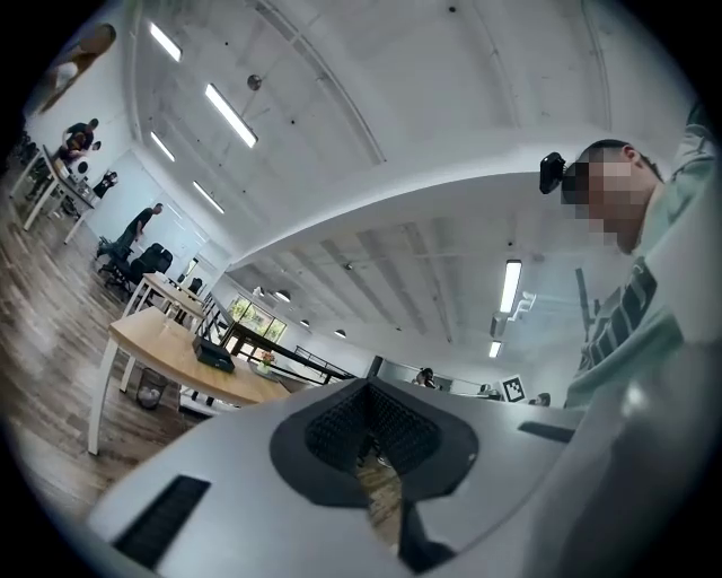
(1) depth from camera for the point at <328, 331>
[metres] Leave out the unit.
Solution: 8.81
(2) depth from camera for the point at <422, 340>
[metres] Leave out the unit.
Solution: 6.51
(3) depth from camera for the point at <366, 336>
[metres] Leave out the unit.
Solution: 7.80
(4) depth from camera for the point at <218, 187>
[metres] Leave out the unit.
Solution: 3.89
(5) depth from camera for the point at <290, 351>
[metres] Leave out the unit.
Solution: 1.89
